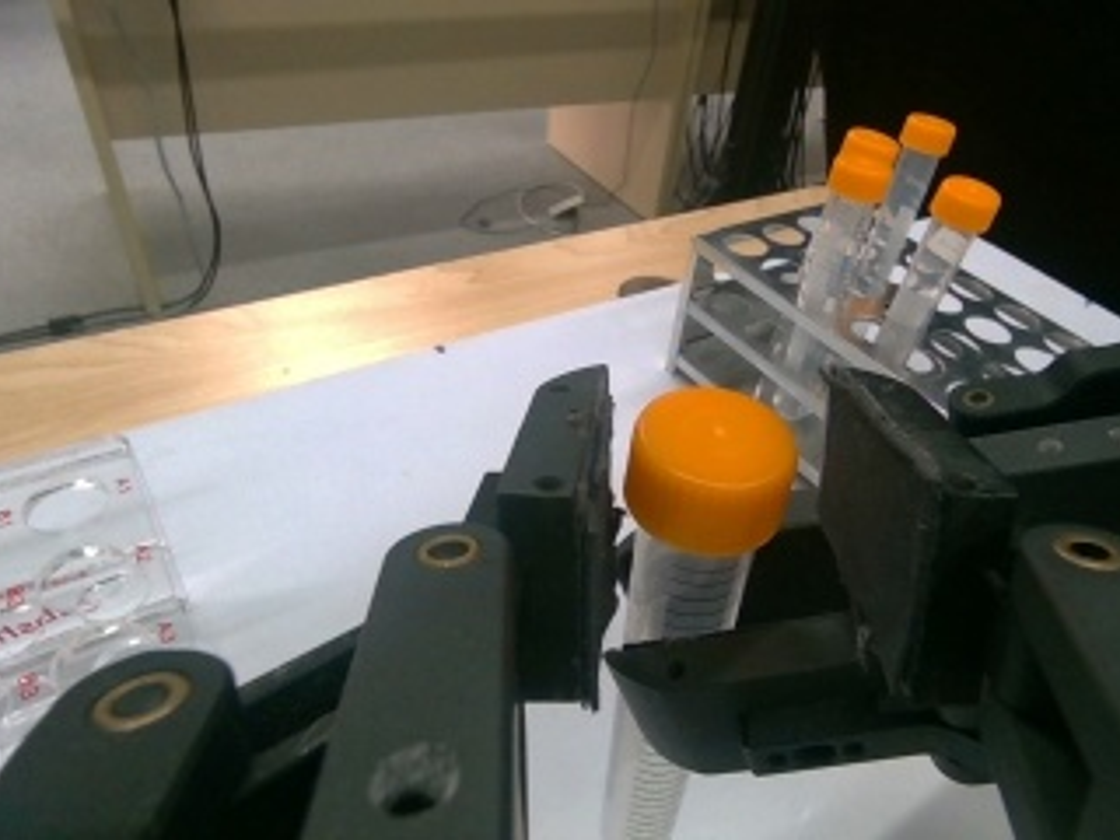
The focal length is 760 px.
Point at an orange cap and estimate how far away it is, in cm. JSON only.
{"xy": [708, 474], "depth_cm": 9.3}
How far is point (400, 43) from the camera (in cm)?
135.5
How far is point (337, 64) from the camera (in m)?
1.321
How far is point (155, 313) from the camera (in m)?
1.439
